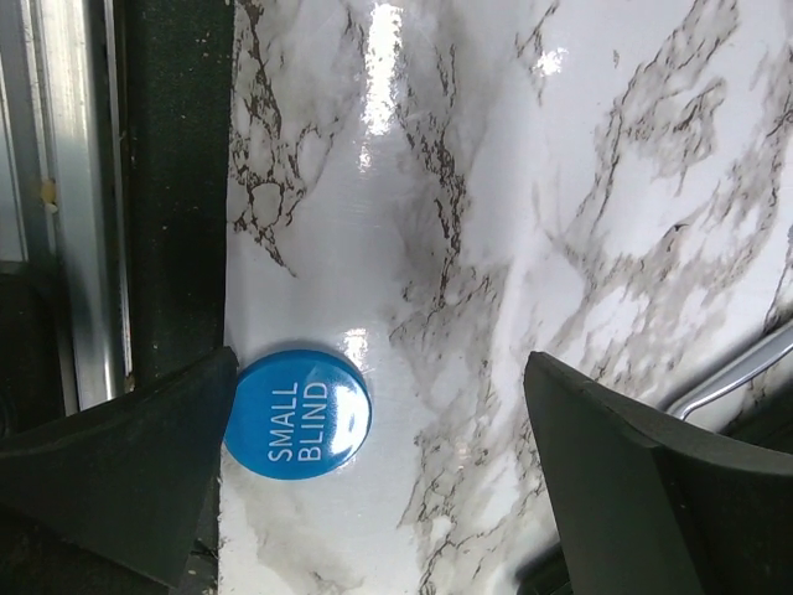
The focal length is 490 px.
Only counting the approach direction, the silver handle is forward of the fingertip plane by 1.9 cm.
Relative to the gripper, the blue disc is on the left.
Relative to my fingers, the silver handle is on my right.
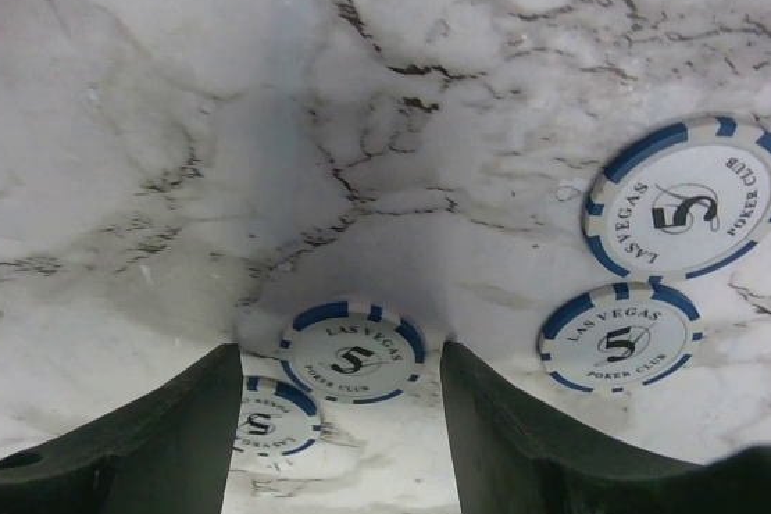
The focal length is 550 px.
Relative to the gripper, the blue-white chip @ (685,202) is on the right.
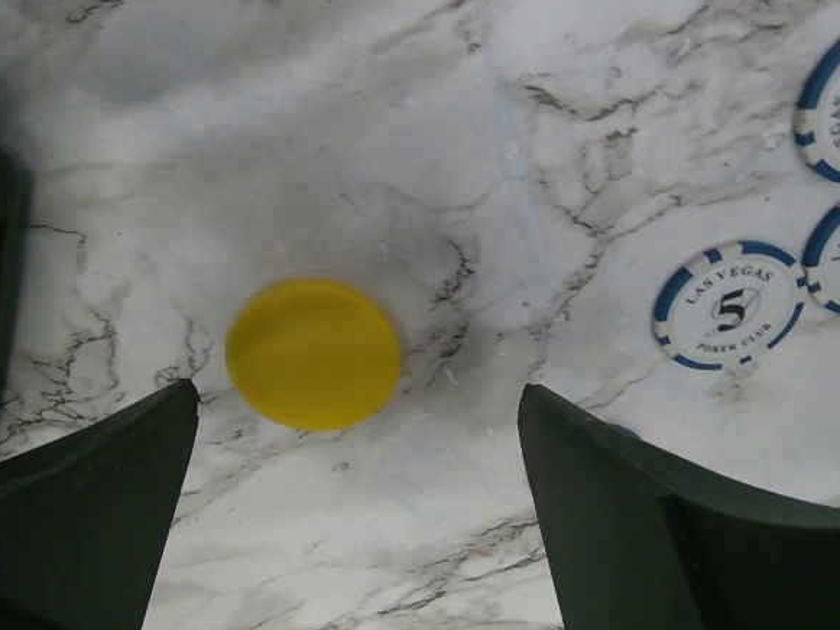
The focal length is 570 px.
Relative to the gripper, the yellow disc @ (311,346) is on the left.
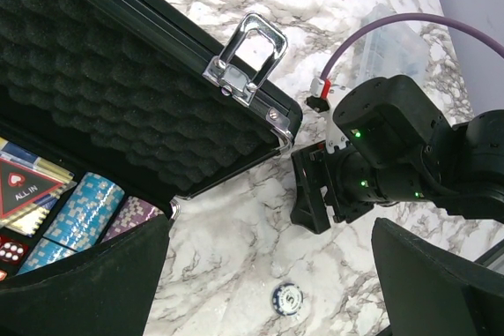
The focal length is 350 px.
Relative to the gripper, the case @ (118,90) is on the left.
